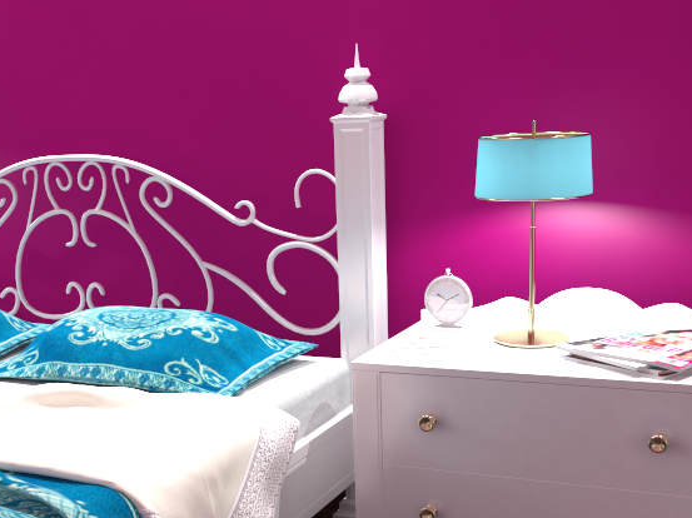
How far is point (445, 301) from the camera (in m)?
2.345
